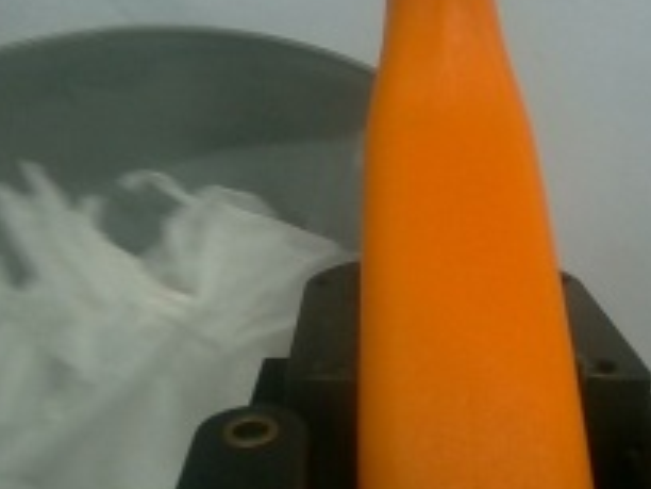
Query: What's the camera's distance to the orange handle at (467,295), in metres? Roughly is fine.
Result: 0.08
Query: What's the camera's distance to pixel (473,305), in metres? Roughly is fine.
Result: 0.08
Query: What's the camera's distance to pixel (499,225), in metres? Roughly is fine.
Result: 0.08
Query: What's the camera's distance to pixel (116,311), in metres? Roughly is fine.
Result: 0.17
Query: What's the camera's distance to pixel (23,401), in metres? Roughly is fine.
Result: 0.17
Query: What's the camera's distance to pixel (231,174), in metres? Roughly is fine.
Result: 0.19
